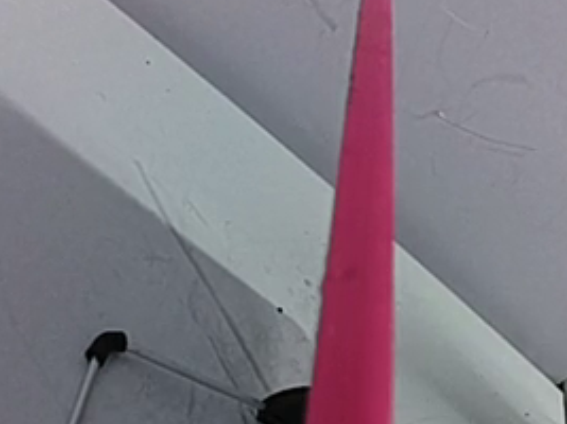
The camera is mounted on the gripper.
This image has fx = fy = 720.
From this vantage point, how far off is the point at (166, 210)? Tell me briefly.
Around 482 mm.
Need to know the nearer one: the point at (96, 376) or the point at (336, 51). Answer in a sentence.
The point at (96, 376) is the nearer one.
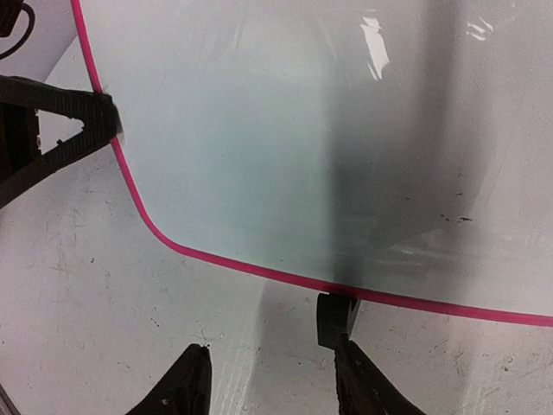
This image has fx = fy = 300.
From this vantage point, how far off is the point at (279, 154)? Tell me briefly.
Around 97 mm.
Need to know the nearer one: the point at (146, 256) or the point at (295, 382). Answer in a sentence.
The point at (295, 382) is the nearer one.
